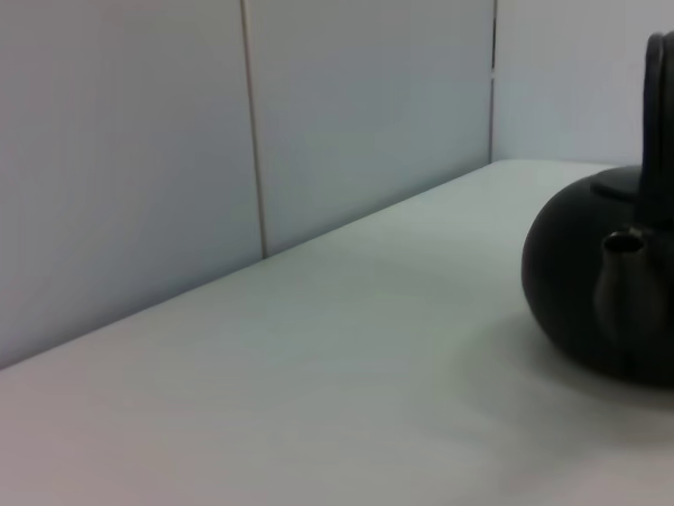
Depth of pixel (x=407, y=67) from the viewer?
Around 64.8 centimeters.
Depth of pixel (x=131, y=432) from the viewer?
Around 31.0 centimeters.
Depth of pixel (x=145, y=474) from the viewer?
Around 28.1 centimeters.
